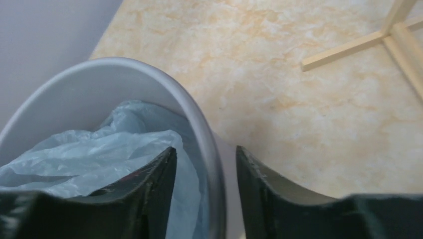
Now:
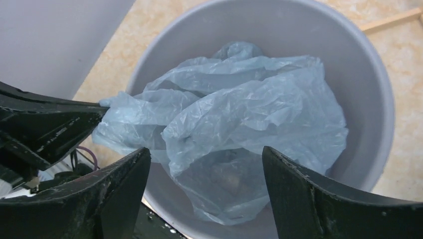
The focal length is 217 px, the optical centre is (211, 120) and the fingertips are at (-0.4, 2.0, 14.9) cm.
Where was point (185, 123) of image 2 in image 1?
out of view
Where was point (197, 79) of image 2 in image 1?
[49, 165]
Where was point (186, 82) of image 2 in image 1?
[36, 169]
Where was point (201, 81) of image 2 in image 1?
[55, 166]
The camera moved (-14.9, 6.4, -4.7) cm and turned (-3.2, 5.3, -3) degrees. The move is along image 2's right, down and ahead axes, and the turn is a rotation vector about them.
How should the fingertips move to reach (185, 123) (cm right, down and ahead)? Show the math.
Match in image 1: out of view, so can't triangulate
Depth: about 17.1 cm
Right of the camera = (x - centre x) * depth / focal length = (185 - 211) * 17.1 / 217 = -2.0 cm
Down from the camera = (y - centre y) * depth / focal length = (123 - 120) * 17.1 / 217 = 0.2 cm
Offset = (right, down, depth) - fingertips = (-2.0, 0.2, 17.1) - (-0.4, 2.0, 14.9) = (-1.6, -1.8, 2.2) cm
Between the fingers? no
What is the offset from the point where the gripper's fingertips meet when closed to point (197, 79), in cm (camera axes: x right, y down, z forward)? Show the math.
Match in image 1: (49, 165)
Lens distortion: small
Without the rotation = (49, 165) rotated by (3.2, -5.3, 3) degrees = (15, 146)
Shift in x = 15 - 197 = -182 px
Pixels from centre = 15 - 211 = -196 px
Depth = (focal length * move right - pixels from centre * move ahead) / shift = (217 * (-14.9) - (-196) * (-4.7)) / (-182) = (-3233.3 - 921.2) / (-182) = -4154.5 / (-182) = 22.8 cm
Right of the camera = (x - centre x) * depth / focal length = (197 - 211) * 22.8 / 217 = -1.5 cm
Down from the camera = (y - centre y) * depth / focal length = (79 - 120) * 22.8 / 217 = -4.3 cm
Offset = (right, down, depth) - fingertips = (-1.5, -4.3, 22.8) - (-0.4, 2.0, 14.9) = (-1.1, -6.3, 7.9) cm
Between the fingers? no
